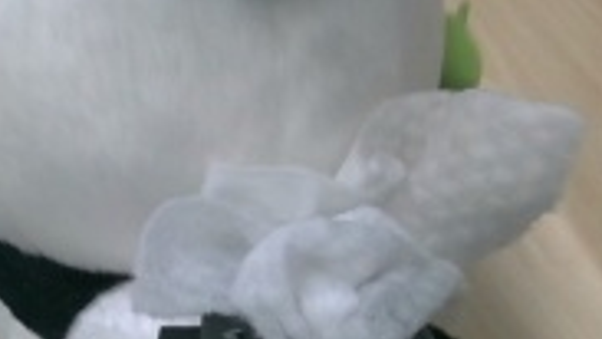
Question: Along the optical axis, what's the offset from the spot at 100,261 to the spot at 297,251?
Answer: I'd say -2.8 centimetres.

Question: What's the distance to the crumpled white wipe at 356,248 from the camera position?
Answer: It's roughly 8.1 centimetres from the lens.

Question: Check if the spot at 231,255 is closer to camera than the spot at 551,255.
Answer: yes

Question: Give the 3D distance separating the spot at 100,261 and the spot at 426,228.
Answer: approx 5.1 centimetres

